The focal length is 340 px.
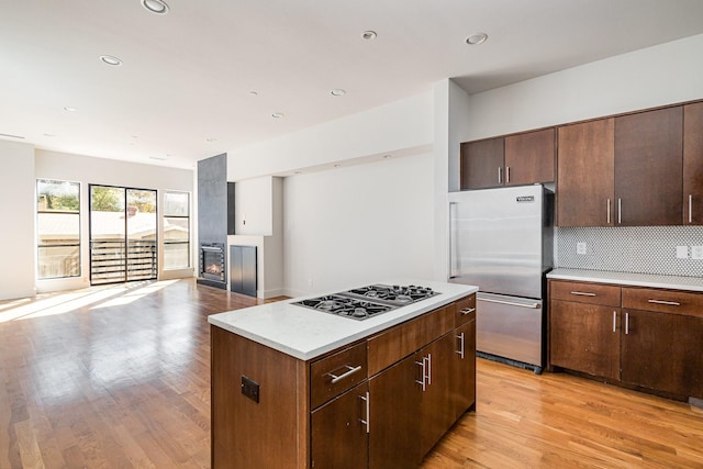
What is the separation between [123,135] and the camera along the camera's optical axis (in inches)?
235

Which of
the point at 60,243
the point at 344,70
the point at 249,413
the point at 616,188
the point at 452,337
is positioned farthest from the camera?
the point at 60,243

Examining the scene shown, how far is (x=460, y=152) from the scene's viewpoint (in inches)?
153

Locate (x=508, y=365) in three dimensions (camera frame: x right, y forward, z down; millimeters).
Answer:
(1570, 3365, 1311)

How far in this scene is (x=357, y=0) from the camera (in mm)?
2436

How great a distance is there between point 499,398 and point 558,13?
10.0 ft

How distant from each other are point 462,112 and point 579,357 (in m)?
2.86

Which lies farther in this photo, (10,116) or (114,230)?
(114,230)

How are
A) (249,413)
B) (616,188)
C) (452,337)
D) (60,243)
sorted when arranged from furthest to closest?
(60,243) > (616,188) > (452,337) > (249,413)

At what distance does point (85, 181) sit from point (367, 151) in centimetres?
688

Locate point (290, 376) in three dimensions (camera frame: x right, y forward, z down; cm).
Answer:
(-23, 128, 54)

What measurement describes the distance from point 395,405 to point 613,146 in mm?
2939

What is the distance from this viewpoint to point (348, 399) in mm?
1412

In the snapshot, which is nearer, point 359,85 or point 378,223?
point 359,85

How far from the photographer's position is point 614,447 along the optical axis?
2092 millimetres

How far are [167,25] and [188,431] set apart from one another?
309 cm

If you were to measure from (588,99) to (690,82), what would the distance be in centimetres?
74

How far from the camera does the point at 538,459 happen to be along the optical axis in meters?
1.99

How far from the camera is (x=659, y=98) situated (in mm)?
3074

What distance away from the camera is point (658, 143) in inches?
109

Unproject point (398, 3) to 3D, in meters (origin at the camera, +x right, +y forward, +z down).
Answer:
(0.34, 2.47, -1.70)

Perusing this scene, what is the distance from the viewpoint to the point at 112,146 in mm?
6770

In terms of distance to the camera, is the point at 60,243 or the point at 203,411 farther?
the point at 60,243
